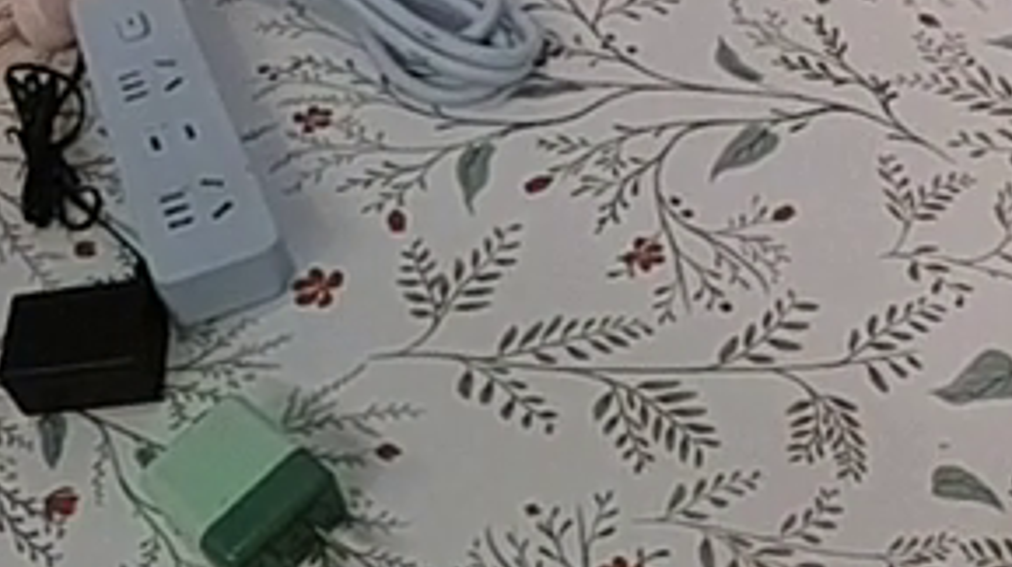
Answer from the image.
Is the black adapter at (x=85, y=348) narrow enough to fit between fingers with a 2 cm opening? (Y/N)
N

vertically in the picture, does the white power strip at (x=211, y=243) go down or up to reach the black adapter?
Down

